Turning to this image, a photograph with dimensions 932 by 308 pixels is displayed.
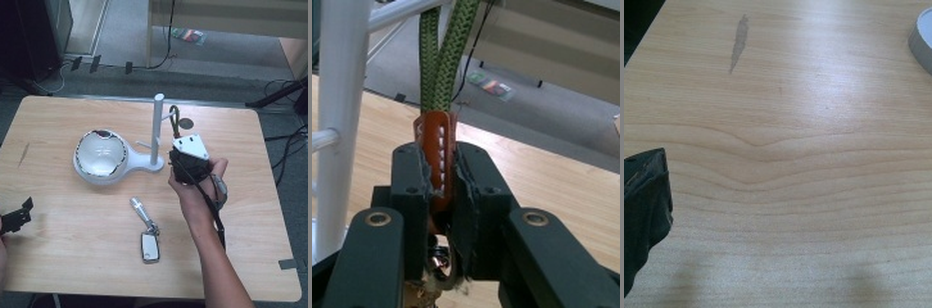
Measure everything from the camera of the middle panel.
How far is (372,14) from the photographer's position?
12.2 cm

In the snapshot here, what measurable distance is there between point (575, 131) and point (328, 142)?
6.045 feet

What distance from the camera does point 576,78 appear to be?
57.36 inches

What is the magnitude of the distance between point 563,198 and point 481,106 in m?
1.41

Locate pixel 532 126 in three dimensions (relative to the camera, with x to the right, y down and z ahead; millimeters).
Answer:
(338, -142, 1753)

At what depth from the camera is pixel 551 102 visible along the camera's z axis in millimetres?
2046

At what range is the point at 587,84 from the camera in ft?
4.82

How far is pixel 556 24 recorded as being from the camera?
1332 millimetres

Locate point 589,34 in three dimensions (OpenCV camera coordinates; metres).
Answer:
(0.476, -0.470, 1.345)

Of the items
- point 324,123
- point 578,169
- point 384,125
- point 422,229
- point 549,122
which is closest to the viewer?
point 422,229

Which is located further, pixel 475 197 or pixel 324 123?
pixel 324 123

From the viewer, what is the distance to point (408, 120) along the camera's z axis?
0.40 metres

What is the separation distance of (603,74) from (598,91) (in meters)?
0.08

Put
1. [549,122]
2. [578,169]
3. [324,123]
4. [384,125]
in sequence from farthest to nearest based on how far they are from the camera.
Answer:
[549,122] → [578,169] → [384,125] → [324,123]

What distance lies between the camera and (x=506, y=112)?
5.851 ft

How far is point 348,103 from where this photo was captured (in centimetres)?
13.8

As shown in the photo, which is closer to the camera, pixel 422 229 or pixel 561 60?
pixel 422 229

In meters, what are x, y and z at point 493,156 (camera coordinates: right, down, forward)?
(0.031, 0.003, 0.404)

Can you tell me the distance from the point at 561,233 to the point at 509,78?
2.13 m

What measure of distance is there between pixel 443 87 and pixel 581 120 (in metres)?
2.00

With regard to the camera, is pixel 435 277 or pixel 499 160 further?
pixel 499 160

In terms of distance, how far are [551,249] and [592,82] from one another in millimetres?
1524

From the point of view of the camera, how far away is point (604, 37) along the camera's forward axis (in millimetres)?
1349
